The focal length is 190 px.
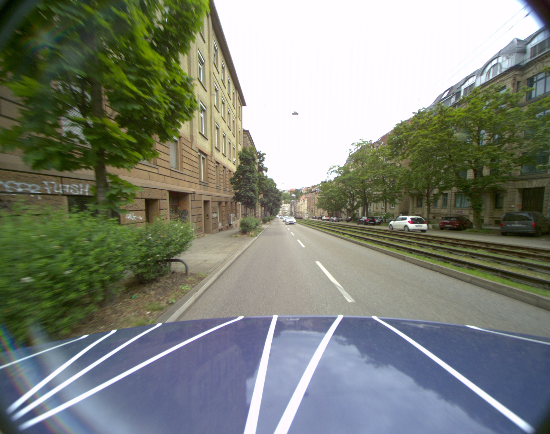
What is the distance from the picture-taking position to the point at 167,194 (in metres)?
8.96

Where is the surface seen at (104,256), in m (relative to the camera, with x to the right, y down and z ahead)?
(-1.81, 0.39, 2.04)

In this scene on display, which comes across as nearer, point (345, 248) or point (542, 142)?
point (345, 248)

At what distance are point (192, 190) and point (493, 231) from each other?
2464 cm

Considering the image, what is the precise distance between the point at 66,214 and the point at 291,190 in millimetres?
72077

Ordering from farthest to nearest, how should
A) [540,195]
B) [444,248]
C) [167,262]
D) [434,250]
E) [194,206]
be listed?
1. [540,195]
2. [194,206]
3. [434,250]
4. [444,248]
5. [167,262]

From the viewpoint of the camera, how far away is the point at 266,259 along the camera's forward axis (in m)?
7.48

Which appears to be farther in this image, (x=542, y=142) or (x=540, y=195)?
(x=540, y=195)

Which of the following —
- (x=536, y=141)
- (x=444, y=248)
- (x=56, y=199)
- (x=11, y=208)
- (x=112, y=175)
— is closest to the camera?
(x=112, y=175)

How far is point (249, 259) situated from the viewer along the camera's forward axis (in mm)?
7621

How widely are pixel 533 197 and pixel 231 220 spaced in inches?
1132

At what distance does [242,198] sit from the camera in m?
13.9

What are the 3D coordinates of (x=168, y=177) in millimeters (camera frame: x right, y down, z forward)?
(-5151, -2010, 9275)

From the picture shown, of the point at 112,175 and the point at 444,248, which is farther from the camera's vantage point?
the point at 444,248

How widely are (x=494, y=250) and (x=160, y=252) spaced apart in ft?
35.7

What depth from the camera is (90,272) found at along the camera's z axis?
6.18 ft

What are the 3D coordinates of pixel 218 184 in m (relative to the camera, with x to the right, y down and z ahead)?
(-5.27, -3.17, 17.58)

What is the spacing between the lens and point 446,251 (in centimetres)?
739

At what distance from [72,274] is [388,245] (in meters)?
9.94

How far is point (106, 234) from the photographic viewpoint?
241cm

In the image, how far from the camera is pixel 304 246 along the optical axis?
368 inches

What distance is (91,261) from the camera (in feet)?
6.30

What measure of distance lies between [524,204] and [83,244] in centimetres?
3113
